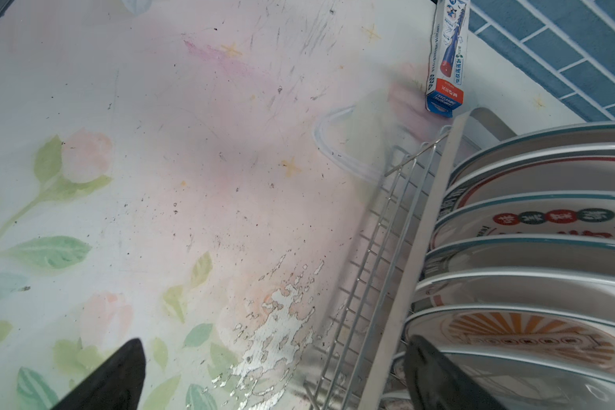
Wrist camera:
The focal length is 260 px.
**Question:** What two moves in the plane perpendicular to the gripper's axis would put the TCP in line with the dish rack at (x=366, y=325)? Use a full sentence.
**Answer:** The gripper should go 105 mm to the right and 161 mm down.

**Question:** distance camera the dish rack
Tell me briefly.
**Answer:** Close to 291 mm.

